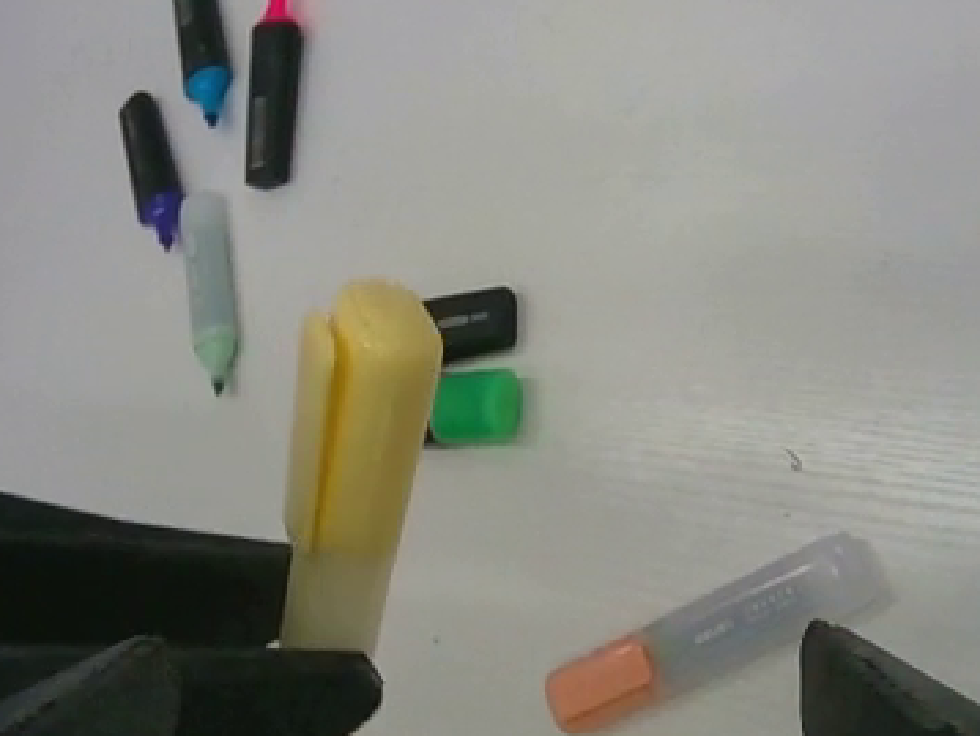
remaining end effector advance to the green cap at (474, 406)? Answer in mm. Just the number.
202
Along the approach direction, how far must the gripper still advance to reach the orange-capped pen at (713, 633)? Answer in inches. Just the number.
4.2
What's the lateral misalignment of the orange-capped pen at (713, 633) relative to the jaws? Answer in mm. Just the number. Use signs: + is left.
-65
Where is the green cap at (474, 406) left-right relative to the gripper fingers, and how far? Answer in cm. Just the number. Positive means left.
1.1
